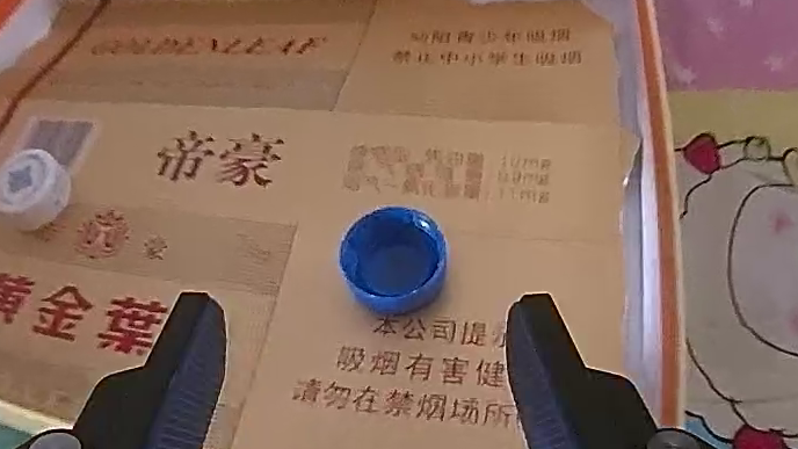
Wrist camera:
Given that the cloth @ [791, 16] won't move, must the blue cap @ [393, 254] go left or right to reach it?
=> Right.
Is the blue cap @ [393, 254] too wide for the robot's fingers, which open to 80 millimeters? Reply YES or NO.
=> NO.
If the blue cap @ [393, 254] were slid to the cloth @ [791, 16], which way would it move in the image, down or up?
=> Up.
